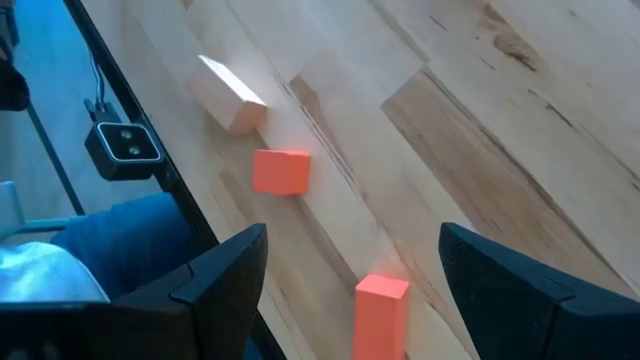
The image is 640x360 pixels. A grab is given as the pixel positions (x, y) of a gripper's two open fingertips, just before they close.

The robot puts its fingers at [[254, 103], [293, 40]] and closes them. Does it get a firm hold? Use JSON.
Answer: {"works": false, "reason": "finger_hits_object"}

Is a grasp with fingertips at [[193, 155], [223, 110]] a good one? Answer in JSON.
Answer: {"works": false, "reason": "finger_hits_object"}

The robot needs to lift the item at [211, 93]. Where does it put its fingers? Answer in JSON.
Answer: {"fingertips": [[214, 124], [250, 68]]}

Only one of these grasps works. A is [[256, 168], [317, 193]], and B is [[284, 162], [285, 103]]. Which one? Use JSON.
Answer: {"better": "A", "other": "finger_hits_object"}

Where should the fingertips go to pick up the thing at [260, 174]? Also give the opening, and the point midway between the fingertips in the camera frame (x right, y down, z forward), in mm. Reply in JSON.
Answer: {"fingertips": [[290, 201], [291, 142]], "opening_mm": 45, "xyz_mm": [-26, -7, 247]}

